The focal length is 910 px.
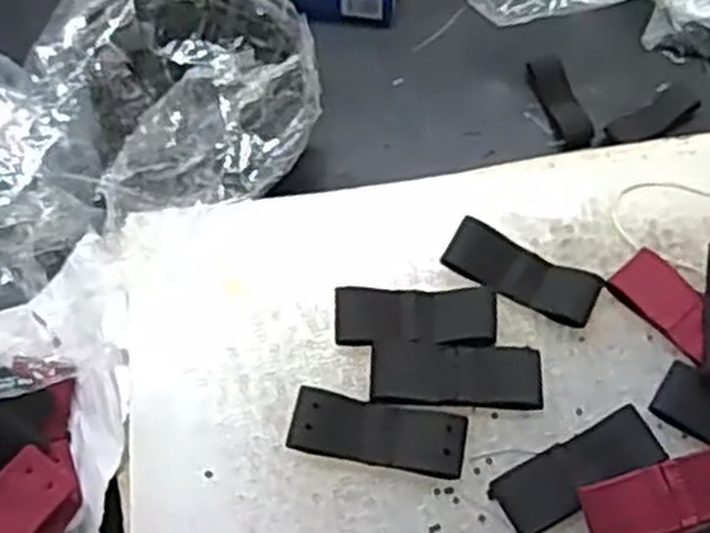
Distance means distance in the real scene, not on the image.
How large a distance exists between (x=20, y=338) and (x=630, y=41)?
1.192 ft

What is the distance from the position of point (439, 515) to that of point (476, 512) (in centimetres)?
1.4

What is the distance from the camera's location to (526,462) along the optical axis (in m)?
0.35

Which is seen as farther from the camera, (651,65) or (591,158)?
(651,65)

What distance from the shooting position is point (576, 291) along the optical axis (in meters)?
0.38

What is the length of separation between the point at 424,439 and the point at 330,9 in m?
0.27

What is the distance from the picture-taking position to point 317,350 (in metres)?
0.37

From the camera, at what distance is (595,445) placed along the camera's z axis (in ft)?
1.14

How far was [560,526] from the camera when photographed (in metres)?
0.34

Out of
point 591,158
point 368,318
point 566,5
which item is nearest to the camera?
point 368,318

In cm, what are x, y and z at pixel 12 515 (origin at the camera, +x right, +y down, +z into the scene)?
(-12.9, 9.4, 34.4)

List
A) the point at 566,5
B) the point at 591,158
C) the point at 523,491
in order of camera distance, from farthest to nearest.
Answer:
the point at 566,5, the point at 591,158, the point at 523,491

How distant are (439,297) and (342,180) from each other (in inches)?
4.55

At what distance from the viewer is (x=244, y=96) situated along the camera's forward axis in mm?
348

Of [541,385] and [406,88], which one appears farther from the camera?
[406,88]

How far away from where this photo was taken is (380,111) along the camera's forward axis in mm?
491

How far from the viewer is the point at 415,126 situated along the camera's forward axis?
486mm

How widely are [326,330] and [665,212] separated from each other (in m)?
0.16

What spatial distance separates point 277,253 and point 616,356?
0.15m

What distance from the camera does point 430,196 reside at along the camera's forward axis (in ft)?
1.37

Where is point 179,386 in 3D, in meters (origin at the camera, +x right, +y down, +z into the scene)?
(-0.070, 0.048, 0.364)

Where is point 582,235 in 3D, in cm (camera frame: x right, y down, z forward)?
(10.0, -1.4, 39.9)
